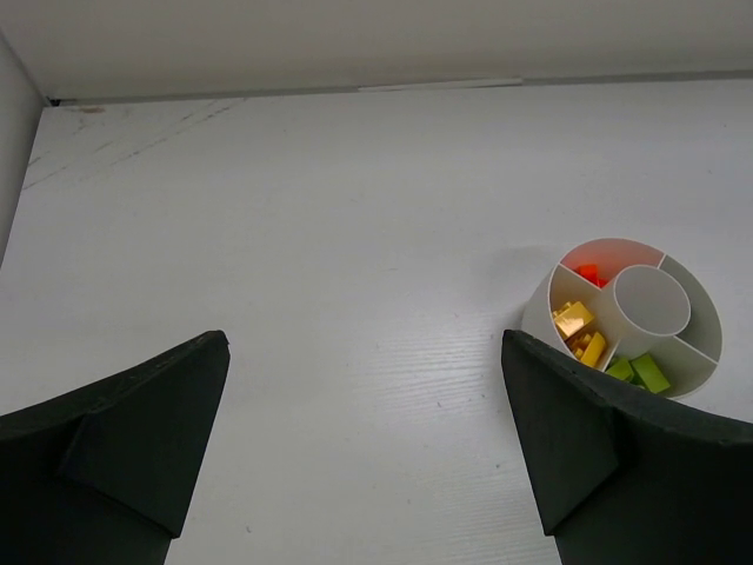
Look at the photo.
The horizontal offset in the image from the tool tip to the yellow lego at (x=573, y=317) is 6.5 in to the right.
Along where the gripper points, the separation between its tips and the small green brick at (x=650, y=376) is 4.2 in.
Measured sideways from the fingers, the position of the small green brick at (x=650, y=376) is 9.4 in to the right.
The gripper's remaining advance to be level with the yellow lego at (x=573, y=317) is 5.4 in.
